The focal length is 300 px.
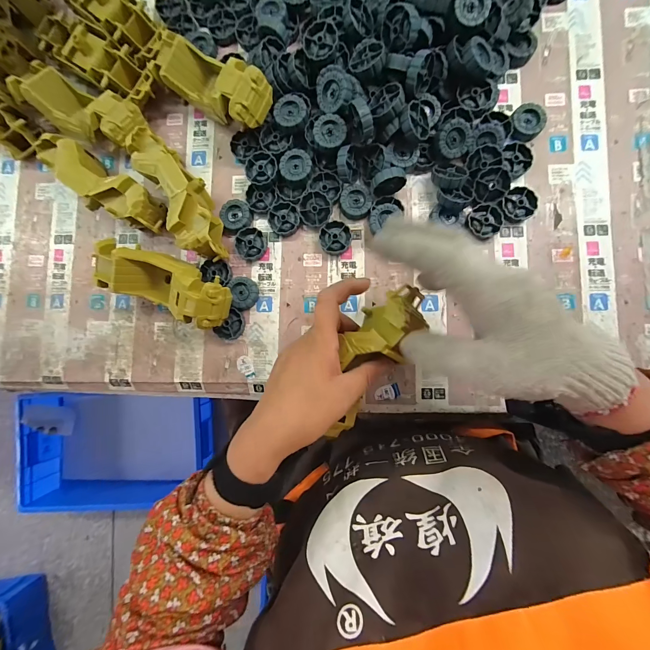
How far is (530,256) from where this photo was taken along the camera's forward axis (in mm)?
354

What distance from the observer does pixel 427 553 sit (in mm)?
215

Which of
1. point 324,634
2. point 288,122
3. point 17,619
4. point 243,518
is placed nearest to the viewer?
point 324,634

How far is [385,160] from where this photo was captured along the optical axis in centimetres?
33.7

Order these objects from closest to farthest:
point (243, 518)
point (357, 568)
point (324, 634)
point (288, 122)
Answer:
point (324, 634), point (357, 568), point (243, 518), point (288, 122)

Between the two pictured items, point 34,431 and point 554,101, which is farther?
point 34,431

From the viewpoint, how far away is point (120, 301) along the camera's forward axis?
15.53 inches

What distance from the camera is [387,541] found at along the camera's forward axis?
223mm

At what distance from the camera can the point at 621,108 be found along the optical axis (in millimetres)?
353

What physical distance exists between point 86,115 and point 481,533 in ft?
1.848

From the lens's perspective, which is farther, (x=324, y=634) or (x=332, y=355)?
(x=332, y=355)

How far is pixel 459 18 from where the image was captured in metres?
0.322

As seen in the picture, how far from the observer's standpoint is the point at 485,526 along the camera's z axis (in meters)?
0.212

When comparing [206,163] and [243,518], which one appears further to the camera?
[206,163]

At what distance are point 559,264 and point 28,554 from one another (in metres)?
1.959

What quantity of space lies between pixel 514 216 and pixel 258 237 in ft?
0.993

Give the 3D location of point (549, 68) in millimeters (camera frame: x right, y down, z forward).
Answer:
(273, -312, 365)

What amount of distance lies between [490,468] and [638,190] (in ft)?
1.200

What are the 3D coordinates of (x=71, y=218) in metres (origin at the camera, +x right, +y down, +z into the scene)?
(-0.347, -0.146, 0.411)

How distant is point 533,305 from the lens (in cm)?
19.7

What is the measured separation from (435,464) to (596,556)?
0.408 ft

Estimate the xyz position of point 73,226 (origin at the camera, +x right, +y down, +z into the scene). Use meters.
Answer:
(-0.343, -0.134, 0.409)

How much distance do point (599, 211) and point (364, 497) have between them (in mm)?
410
